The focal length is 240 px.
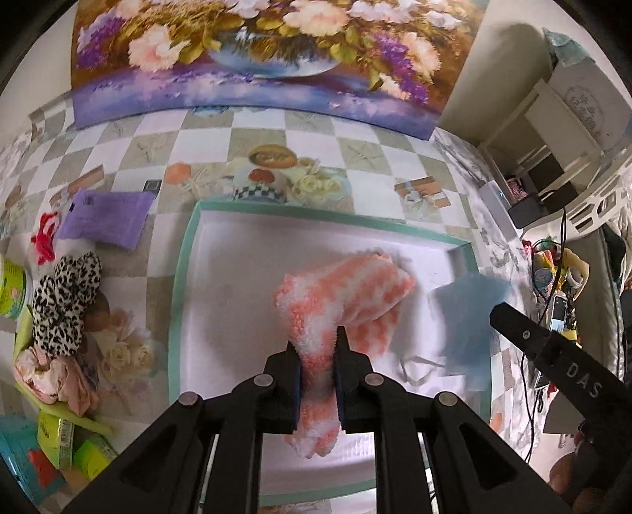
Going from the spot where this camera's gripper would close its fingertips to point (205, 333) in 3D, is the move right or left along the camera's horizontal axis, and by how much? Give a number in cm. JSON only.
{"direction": "left", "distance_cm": 8.4}

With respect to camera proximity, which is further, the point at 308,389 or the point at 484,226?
the point at 484,226

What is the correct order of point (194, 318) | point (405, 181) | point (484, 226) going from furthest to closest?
point (484, 226) > point (405, 181) > point (194, 318)

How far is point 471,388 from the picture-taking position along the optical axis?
0.21 metres

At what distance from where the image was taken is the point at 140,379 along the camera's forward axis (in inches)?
5.58

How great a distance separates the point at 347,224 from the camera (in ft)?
0.71

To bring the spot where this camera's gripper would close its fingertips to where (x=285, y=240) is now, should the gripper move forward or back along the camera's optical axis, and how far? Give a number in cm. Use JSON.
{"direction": "forward", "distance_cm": 8.0}

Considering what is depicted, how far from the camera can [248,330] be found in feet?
0.58

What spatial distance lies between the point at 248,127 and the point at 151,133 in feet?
0.42

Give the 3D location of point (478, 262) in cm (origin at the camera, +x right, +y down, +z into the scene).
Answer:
(23.0, -1.3, 28.6)

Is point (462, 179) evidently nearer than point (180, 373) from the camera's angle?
No

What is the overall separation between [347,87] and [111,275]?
1.178 feet

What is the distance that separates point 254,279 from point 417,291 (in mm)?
161

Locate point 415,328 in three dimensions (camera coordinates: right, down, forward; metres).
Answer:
(0.098, 0.056, 0.219)

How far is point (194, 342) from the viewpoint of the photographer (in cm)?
16.3

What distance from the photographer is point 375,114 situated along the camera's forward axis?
30.5 cm

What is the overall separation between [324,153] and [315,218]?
0.366ft

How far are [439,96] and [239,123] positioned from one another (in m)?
0.31

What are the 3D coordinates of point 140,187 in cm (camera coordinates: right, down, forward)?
(-17.9, -8.6, 19.1)

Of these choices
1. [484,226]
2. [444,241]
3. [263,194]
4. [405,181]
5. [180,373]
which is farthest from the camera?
[484,226]

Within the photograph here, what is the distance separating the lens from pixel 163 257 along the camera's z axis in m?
0.18

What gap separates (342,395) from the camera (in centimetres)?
7.2

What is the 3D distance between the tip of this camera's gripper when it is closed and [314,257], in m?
0.10

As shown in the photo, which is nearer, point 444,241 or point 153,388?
point 153,388

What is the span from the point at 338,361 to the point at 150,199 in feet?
0.73

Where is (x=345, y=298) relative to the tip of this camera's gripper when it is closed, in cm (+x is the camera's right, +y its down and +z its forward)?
(1.8, -1.9, 0.9)

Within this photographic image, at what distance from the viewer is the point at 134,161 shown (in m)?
0.20
